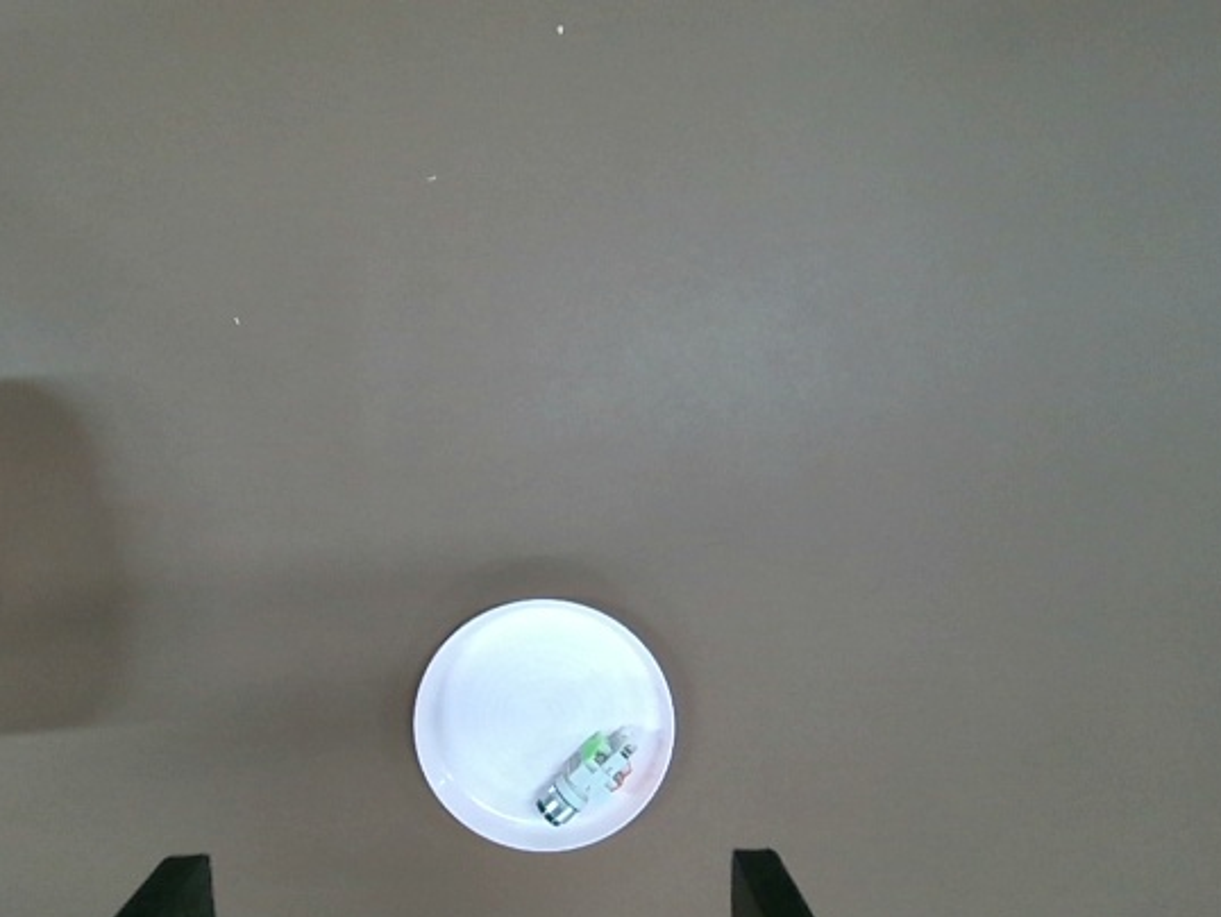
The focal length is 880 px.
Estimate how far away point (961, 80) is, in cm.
58.3
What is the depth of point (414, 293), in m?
0.608
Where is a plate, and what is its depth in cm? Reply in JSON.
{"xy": [539, 675], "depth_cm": 63.1}
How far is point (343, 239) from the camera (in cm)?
60.5
